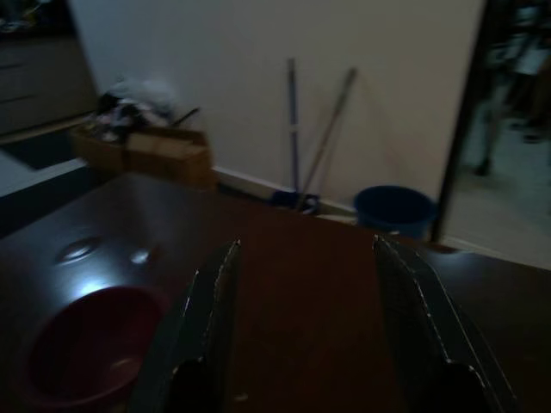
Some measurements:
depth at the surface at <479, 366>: 0.065 m
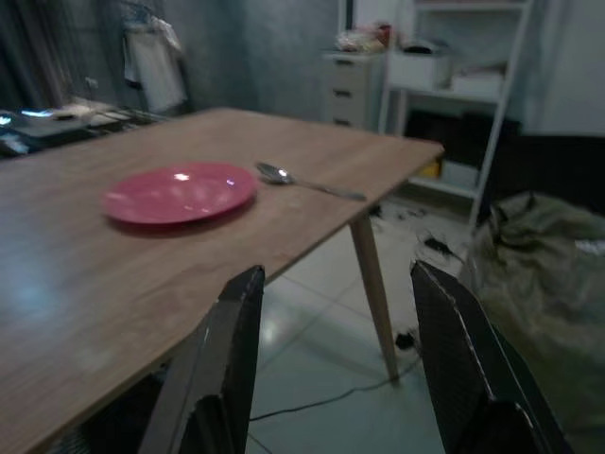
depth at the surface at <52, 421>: 0.261 m
